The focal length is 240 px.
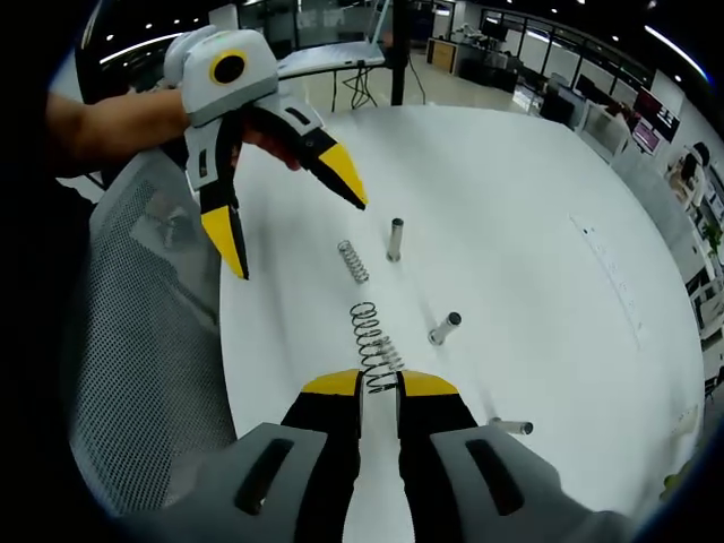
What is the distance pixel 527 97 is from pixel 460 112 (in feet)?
15.916

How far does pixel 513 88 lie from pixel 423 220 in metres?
5.286

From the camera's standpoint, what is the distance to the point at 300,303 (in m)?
0.241

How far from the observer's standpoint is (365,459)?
0.160 meters

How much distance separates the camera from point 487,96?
3.007 meters

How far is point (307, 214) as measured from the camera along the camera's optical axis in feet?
1.012

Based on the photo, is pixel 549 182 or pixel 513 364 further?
pixel 549 182

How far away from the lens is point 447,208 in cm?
31.7

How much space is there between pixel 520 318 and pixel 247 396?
30.2 centimetres

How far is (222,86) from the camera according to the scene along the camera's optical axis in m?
0.106

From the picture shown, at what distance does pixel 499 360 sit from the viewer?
0.207m

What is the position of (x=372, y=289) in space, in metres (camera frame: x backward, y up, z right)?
(-0.251, -0.022, 0.002)

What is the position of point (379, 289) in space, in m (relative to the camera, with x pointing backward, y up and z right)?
(-0.251, -0.022, 0.009)

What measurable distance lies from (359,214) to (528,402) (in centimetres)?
30.4

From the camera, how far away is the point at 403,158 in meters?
0.381

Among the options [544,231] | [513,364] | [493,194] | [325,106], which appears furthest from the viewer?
[325,106]
